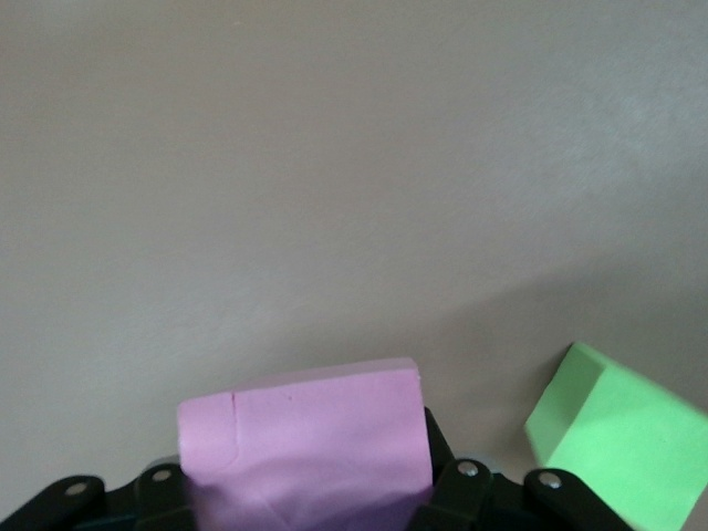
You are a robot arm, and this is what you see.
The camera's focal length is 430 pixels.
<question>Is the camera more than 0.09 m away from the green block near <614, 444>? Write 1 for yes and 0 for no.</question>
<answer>1</answer>
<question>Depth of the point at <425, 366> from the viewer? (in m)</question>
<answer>I'd estimate 0.279 m.</answer>
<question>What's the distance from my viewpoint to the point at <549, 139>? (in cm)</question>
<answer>25.6 cm.</answer>
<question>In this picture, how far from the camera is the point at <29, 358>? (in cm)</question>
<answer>Looks like 36.4 cm.</answer>
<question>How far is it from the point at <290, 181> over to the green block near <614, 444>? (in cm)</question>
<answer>I get 24.1 cm.</answer>
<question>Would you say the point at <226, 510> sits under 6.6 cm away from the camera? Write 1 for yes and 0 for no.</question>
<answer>0</answer>
